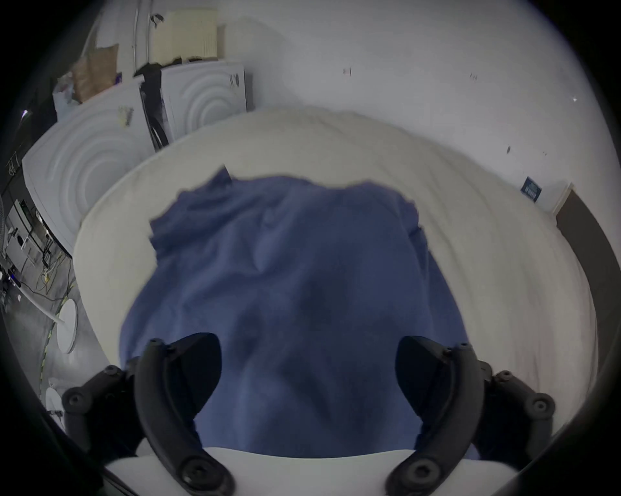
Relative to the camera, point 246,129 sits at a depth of 47.2 centimeters.
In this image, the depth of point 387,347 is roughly 13.1 centimeters.
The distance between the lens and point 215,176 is 26.8 centimeters.
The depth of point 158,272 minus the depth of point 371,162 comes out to -18.9 centimeters.
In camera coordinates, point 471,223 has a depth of 25.4 centimeters.
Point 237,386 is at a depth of 10.7 centimeters.
